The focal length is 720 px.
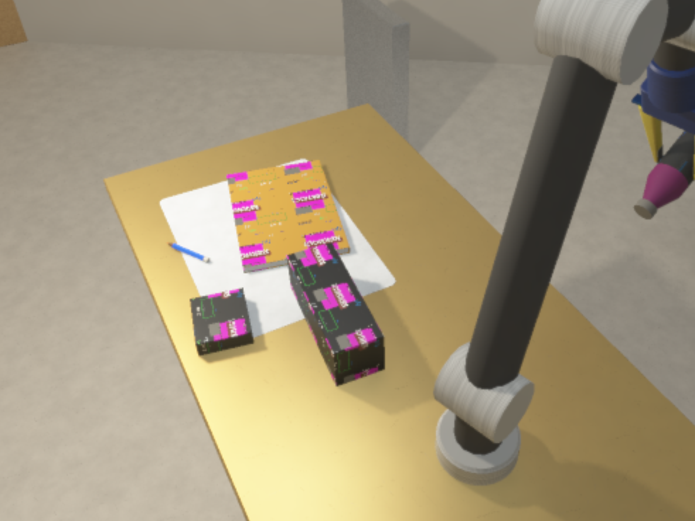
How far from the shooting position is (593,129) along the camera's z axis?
2.046 ft

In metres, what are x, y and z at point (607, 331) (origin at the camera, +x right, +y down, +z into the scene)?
(0.805, 0.223, 2.190)

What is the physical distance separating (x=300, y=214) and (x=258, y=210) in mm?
74

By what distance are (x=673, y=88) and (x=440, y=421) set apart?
489 millimetres

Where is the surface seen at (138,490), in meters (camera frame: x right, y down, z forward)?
(-0.523, 0.576, 1.908)

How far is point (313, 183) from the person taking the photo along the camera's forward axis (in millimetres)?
1290

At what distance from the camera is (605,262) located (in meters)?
2.410

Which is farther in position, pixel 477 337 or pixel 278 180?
pixel 278 180

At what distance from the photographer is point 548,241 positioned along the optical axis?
2.237 feet

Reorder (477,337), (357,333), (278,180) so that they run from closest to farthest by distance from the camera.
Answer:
(477,337)
(357,333)
(278,180)

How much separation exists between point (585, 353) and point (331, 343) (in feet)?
1.176

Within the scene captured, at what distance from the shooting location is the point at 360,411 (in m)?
0.953

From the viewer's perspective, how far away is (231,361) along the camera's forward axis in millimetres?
1025

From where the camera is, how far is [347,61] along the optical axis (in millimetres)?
2883

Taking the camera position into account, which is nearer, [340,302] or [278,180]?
[340,302]

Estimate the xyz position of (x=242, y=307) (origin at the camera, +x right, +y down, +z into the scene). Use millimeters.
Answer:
(-150, 68, 1063)

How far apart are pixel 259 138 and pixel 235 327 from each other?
0.514 meters

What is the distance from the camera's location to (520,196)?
679 mm

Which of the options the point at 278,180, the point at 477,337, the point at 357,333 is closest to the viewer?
the point at 477,337

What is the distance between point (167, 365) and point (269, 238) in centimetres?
113.3

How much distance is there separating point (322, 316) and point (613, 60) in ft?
1.776

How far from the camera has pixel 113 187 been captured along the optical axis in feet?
4.356
